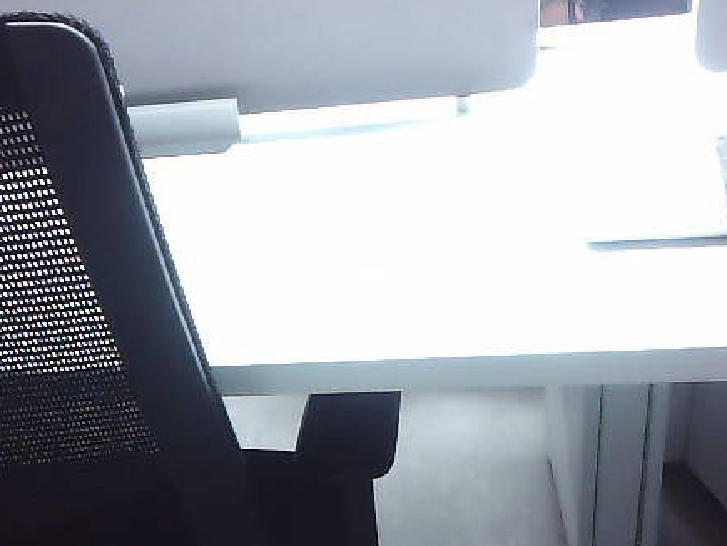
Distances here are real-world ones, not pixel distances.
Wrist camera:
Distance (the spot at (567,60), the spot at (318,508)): 1.02 m
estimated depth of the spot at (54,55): 0.31 m
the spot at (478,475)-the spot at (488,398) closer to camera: The spot at (478,475)
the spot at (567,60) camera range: 1.36 m
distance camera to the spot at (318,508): 0.59 m
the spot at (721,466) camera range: 1.36 m
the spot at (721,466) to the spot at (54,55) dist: 1.37 m
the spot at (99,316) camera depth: 0.37 m
